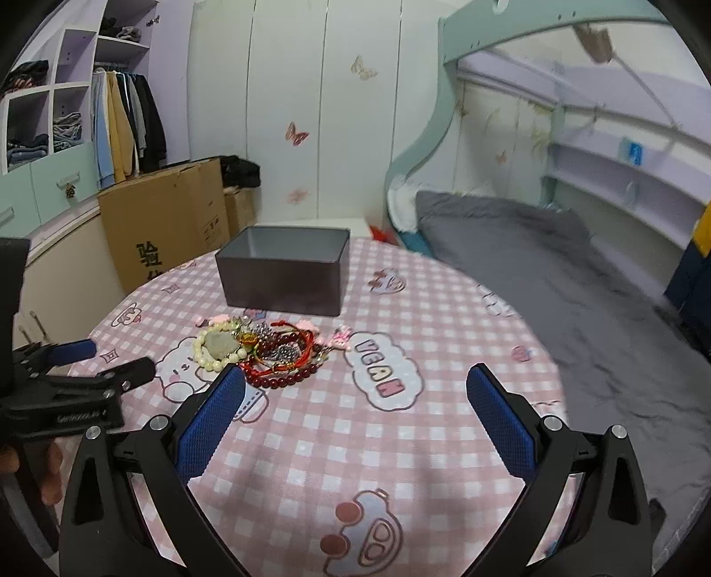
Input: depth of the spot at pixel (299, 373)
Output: 22.4 centimeters.
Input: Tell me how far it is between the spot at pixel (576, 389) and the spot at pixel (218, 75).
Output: 190.3 centimeters.
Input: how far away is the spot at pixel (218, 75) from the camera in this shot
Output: 99.0 centimeters.
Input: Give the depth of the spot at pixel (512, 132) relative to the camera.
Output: 128.1 centimeters.
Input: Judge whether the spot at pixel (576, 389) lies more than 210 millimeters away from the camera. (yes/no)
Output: Yes.
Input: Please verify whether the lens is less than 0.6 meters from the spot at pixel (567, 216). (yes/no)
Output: No.
